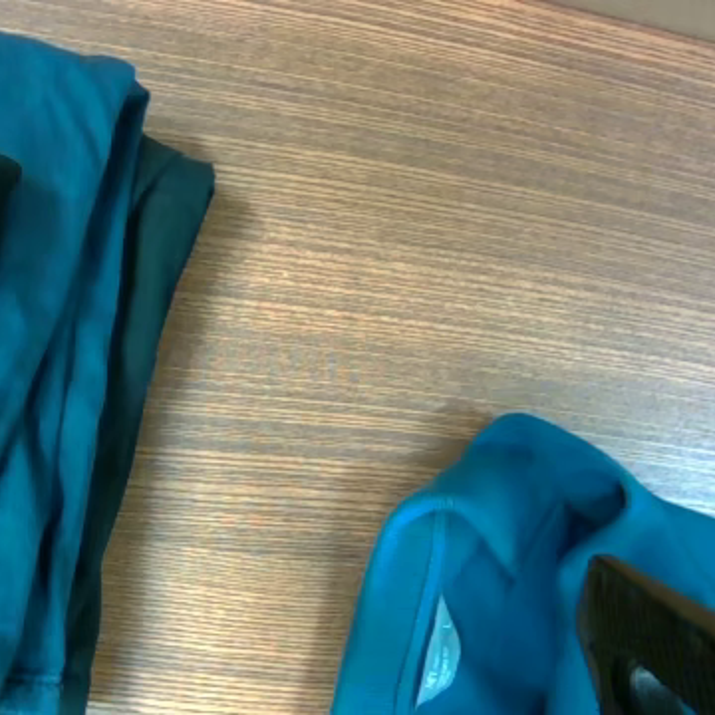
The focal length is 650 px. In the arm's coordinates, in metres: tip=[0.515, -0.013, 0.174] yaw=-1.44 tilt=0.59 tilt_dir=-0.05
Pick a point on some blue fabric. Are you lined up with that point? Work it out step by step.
Blue fabric: pixel (489, 545)
Spot straight below the gripper: (216, 488)
Offset right in the picture: about 0.106 m
Offset up in the picture: about -0.019 m
Picture right, in the arm's axes = (cos(yaw), sin(yaw)) = (cos(-1.44), sin(-1.44)) = (0.130, -0.991)
Picture up, in the arm's axes = (-sin(yaw), cos(yaw)) = (0.991, 0.130)
Move = offset right * picture right + offset up * picture up = 0.106 * (0.130, -0.991) + (-0.019) * (0.991, 0.130) = (-0.005, -0.108) m
New position = tip + move = (0.515, -0.013) + (-0.005, -0.108) = (0.510, -0.121) m
Length of the move = sqrt((-0.005)^2 + (-0.108)^2) = 0.108 m
Lined up (within 0.02 m)? 0.108 >= 0.02, so no
